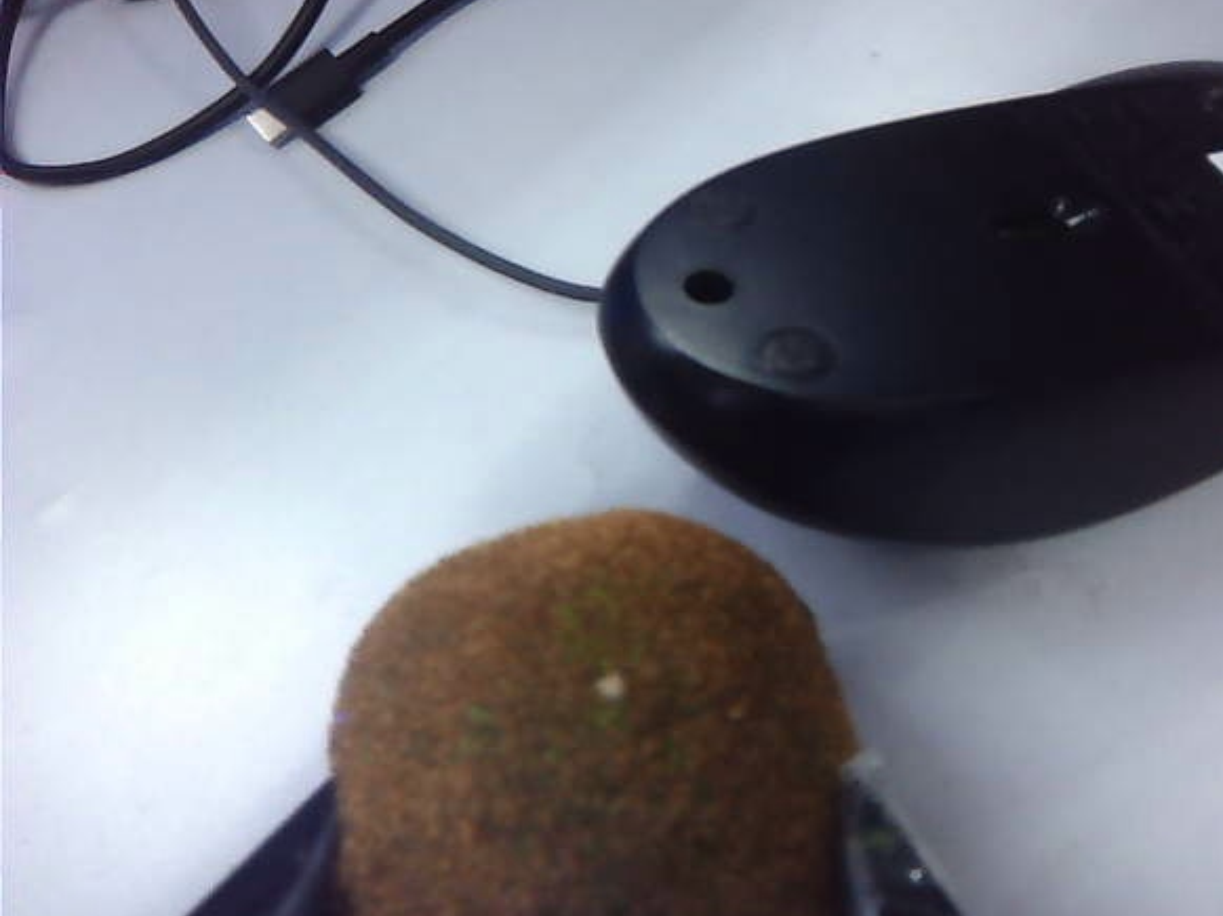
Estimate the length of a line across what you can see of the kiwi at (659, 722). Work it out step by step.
True span ≈ 5.1 cm
Edges: (335, 722), (849, 722)
Apparent span = 849 - 335 = 514 px
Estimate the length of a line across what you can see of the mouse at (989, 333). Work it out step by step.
True span ≈ 5.7 cm
Edges: (948, 112), (1028, 537)
Apparent span = sqrt((1028 - 948)^2 + (537 - 112)^2) = 432 px
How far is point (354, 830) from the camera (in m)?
0.084
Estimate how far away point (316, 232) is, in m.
0.196
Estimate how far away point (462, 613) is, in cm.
9.2
